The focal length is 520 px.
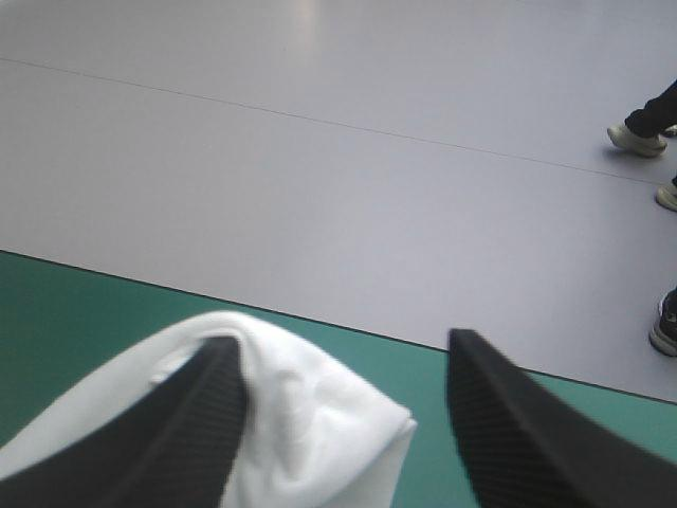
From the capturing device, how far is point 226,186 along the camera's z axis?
469mm

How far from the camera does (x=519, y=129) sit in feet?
1.976

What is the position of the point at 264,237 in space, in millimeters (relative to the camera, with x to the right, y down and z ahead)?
(-59, 7, 425)

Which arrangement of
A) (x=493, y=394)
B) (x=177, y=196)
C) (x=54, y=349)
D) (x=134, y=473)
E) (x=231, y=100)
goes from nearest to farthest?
(x=134, y=473) → (x=493, y=394) → (x=54, y=349) → (x=177, y=196) → (x=231, y=100)

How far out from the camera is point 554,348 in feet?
1.208

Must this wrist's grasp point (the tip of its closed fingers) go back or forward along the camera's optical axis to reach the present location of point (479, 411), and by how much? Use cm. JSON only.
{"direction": "back", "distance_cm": 2.4}

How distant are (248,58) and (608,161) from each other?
44.3cm

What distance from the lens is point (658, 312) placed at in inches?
15.64

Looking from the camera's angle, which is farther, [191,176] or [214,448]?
[191,176]

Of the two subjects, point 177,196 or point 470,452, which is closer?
point 470,452

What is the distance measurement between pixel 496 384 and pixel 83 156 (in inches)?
18.80

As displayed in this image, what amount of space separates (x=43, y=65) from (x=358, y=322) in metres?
0.487

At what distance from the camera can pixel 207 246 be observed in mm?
412

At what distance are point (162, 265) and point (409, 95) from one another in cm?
38.2

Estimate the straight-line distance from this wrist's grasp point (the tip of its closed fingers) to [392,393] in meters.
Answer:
0.224

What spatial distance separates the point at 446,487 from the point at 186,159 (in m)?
0.354

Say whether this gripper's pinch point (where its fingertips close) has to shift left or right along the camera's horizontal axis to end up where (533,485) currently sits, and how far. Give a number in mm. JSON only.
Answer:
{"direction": "right", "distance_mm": 26}

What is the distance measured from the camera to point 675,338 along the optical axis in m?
0.367

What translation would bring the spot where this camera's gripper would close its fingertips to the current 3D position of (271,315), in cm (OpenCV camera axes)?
(-4.8, 2.9, 24.7)

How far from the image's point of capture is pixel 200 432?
0.290ft

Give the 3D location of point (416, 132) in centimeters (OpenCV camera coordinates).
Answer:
(8.7, -10.6, 57.4)

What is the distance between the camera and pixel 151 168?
0.478 m

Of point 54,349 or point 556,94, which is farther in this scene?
point 556,94

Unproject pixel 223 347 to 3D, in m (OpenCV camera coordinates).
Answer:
(-0.023, 0.024, 0.106)

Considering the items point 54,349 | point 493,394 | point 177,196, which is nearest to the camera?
point 493,394

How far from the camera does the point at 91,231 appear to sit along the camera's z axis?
1.348 feet

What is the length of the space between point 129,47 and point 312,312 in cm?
47.0
